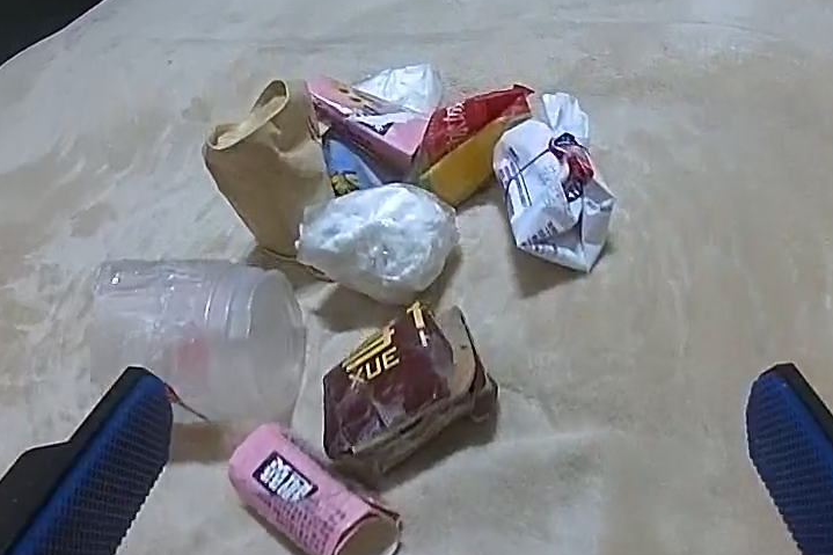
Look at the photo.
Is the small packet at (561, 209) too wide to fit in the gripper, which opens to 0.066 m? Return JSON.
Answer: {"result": false}
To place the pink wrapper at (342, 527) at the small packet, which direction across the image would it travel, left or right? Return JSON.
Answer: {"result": "right"}
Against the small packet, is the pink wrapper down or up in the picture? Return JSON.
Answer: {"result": "down"}
